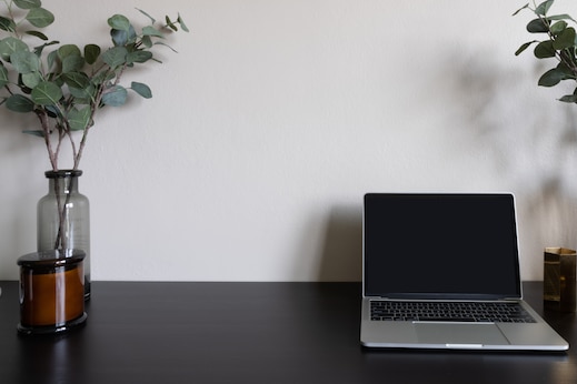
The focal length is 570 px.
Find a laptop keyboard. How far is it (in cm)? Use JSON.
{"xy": [449, 312], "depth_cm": 86.7}
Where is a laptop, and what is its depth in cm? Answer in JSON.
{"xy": [445, 275], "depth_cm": 93.7}
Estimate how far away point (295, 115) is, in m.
1.054
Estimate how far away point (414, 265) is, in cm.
94.6
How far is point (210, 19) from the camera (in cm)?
105.5
